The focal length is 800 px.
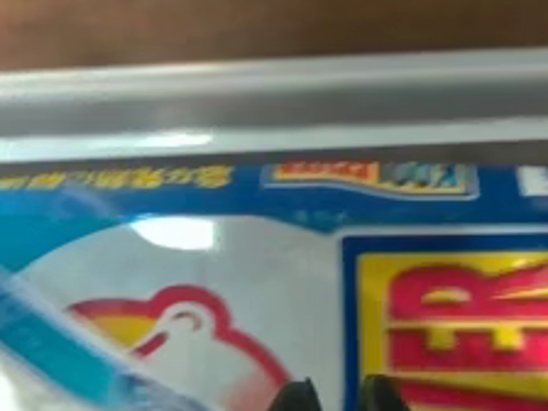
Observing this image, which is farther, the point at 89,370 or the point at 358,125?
the point at 358,125

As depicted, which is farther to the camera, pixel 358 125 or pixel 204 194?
pixel 358 125

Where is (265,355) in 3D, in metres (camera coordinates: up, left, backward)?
(-0.023, 0.001, -0.125)

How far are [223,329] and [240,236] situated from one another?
15mm

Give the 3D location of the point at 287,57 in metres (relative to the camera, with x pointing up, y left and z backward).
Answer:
(0.028, -0.003, -0.149)

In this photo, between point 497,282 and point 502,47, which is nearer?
point 497,282

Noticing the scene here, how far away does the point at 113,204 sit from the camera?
0.421 ft

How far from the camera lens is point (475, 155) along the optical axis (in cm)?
14.6

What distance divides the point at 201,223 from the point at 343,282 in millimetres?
24

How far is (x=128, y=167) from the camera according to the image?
6.12 inches

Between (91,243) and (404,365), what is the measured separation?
0.052 meters

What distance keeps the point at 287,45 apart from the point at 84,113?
0.136 feet

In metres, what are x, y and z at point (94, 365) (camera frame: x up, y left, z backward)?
(-0.024, 0.027, -0.125)

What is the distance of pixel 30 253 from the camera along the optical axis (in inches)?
5.10

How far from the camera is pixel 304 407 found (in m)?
0.086

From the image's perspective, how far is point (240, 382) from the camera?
0.126 meters

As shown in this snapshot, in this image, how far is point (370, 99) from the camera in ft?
0.486

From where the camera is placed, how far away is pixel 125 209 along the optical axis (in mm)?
127

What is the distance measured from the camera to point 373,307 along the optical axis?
0.401 feet

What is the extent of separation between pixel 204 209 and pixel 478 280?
0.143ft

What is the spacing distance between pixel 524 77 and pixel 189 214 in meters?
0.067
